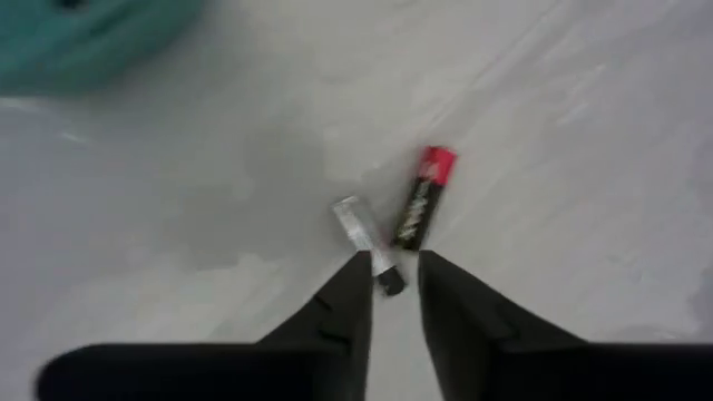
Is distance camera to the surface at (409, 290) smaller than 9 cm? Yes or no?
No
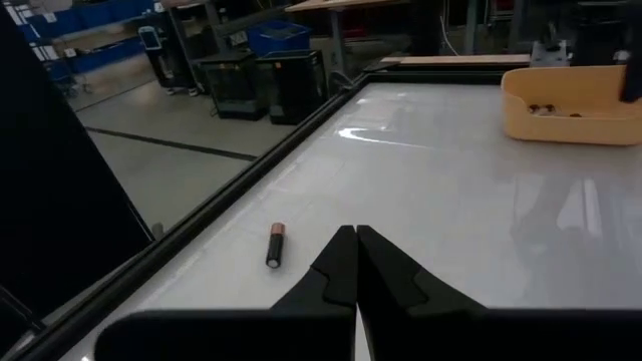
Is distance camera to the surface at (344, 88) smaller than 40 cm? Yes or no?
No
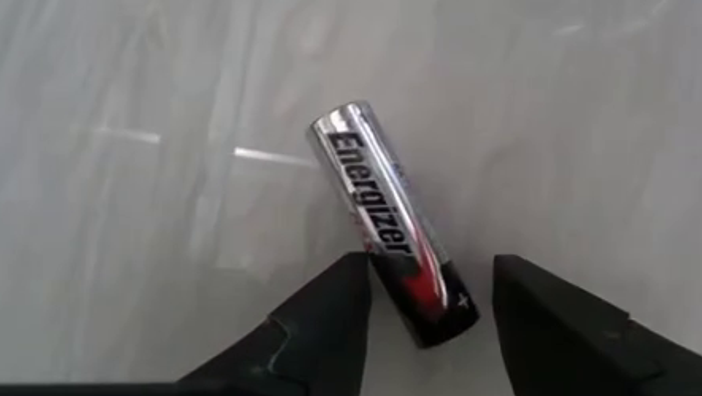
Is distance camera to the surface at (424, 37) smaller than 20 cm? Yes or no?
Yes
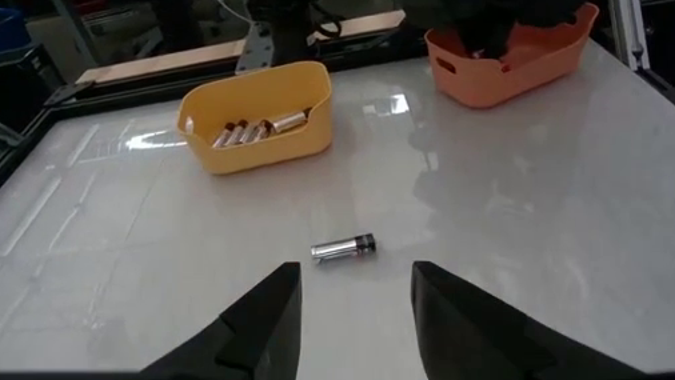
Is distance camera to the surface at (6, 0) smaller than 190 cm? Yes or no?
No
